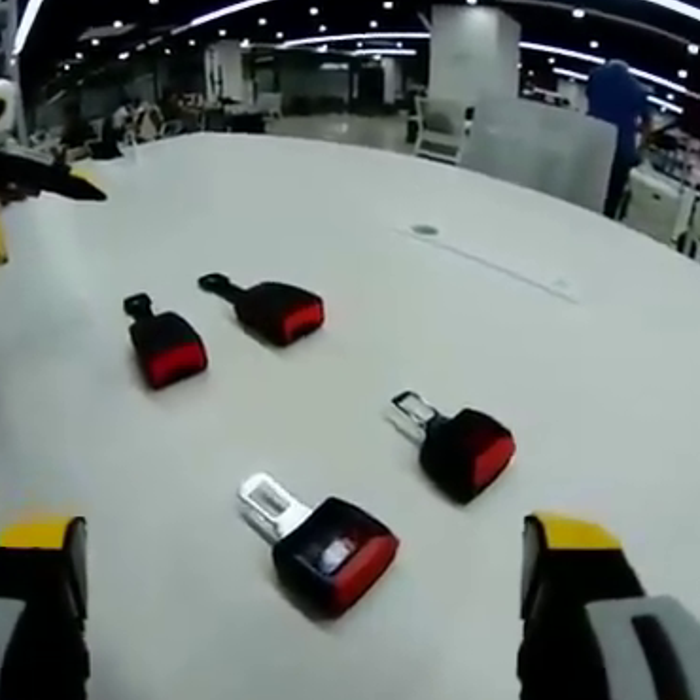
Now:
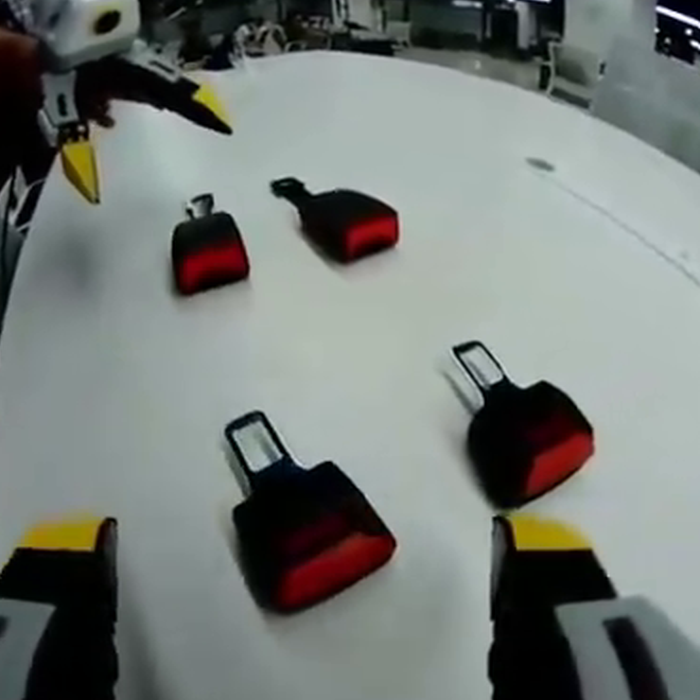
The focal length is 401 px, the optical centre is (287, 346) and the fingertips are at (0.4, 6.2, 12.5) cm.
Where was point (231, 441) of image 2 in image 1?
[245, 501]
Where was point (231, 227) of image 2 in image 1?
[184, 326]
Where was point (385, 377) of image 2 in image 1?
[343, 431]
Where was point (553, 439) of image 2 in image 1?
[484, 446]
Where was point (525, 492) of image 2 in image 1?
[474, 489]
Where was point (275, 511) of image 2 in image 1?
[305, 540]
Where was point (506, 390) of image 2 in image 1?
[439, 422]
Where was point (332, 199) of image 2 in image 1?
[262, 292]
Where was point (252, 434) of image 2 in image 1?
[261, 491]
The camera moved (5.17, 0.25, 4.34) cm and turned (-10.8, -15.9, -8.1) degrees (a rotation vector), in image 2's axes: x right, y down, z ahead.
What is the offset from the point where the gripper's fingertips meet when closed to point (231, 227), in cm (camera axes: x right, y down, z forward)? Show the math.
In image 1: (184, 326)
Lens distortion: small
Without the rotation = (184, 326) rotated by (10.8, 15.9, 8.1) degrees = (305, 244)
Shift in x = 305 − 231 = 74 px
Pixels from centre = 305 − 287 = 18 px
Depth = (focal length × move right − pixels from centre × move ahead) / shift = (401 × 5.17 − 18 × 4.34) / 74 = (2073.17 − 78.12) / 74 = 1995.05 / 74 = 27.0 cm
Right of the camera ≈ -3.9 cm
Down from the camera ≈ -8.2 cm
Offset = (right, down, depth) − fingertips = (-3.9, -8.2, 27.0) − (0.4, 6.2, 12.5) = (-4.3, -14.4, 14.5) cm
Is that point where the fingertips would close? no
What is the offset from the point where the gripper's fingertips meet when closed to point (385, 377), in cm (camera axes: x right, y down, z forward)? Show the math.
In image 1: (343, 431)
Lens distortion: small
Without the rotation = (343, 431) rotated by (10.8, 15.9, 8.1) degrees = (453, 373)
Shift in x = 453 − 385 = 68 px
Pixels from centre = 453 − 287 = 166 px
Depth = (focal length × move right − pixels from centre × move ahead) / shift = (401 × 5.17 − 166 × 4.34) / 68 = (2073.17 − 720.44) / 68 = 1352.73 / 68 = 19.9 cm
Right of the camera = (x − centre x) × depth / focal length = (385 − 287) × 19.9 / 401 = 4.9 cm
Down from the camera = (y − centre y) × depth / focal length = (377 − 346) × 19.9 / 401 = 1.5 cm
Offset = (right, down, depth) − fingertips = (4.9, 1.5, 19.9) − (0.4, 6.2, 12.5) = (4.5, -4.7, 7.4) cm
Is that point where the fingertips would close? no
